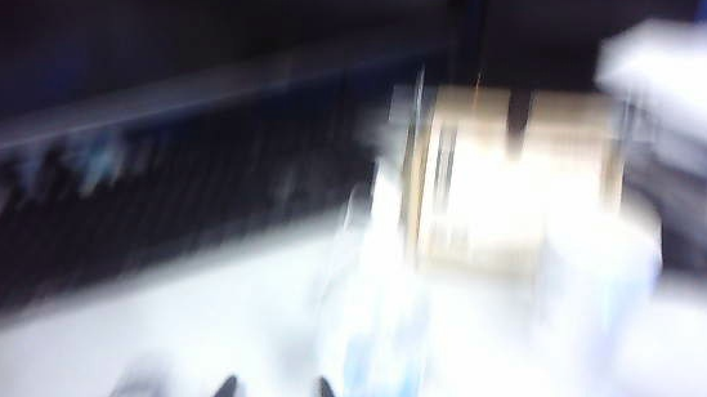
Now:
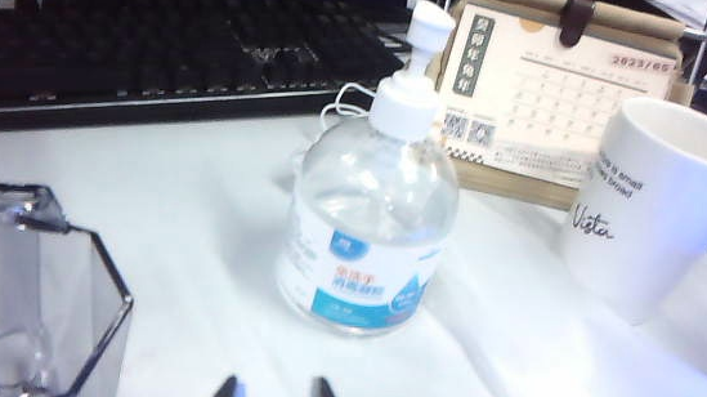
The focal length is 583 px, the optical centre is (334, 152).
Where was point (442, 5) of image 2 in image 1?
[415, 133]
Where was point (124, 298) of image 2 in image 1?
out of view
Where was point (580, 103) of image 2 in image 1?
[534, 193]
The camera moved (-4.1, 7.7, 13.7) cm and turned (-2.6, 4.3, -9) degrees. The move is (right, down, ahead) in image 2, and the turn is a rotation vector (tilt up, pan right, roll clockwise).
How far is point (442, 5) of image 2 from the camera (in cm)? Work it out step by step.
In image 1: (415, 133)
Lens distortion: small
Corrected for the turn = (415, 133) rotated by (2.6, -4.3, 9) degrees = (375, 116)
Shift in y = 116 − 5 = 111 px
Pixels from centre = 116 − 152 = -36 px
Depth = (focal length × move down − pixels from centre × move ahead) / shift = (583 × 7.7 − (-36) × 13.7) / 111 = (4489.1 − (-493.2)) / 111 = 4982.3 / 111 = 44.9 cm
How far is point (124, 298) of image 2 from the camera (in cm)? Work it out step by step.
In image 1: out of view, so can't triangulate
Estimated depth ≈ 16.3 cm
